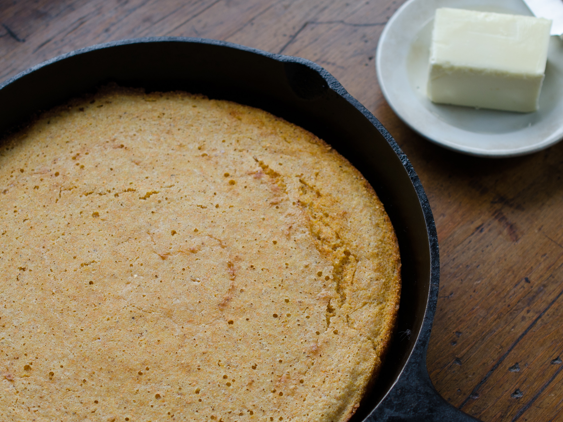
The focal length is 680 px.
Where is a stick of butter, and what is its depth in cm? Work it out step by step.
Pixel: (487, 59)
Endpoints: (430, 56), (544, 62)
Apparent span = √((544 − 430)² + (62 − 56)²) = 114 px
Actual span ≈ 7.0 cm
Depth = focal length × actual span ÷ apparent span = 680 × 7.0 ÷ 114 = 41.8 cm
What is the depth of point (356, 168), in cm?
39.8
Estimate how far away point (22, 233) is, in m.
0.366
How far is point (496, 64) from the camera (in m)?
0.411
